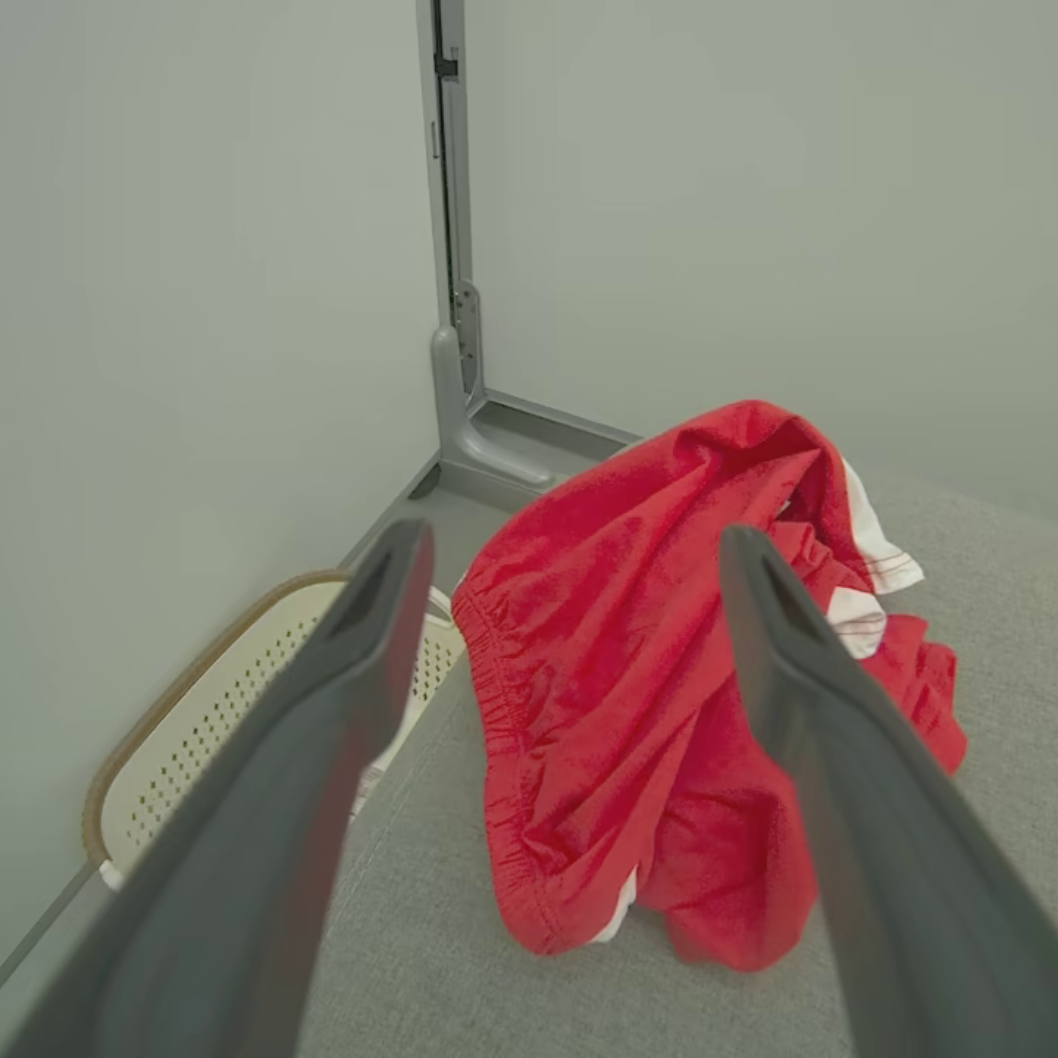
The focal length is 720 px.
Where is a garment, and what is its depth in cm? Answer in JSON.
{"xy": [629, 691], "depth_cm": 25.2}
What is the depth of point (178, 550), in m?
0.558
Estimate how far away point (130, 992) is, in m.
0.050
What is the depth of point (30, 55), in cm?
34.7
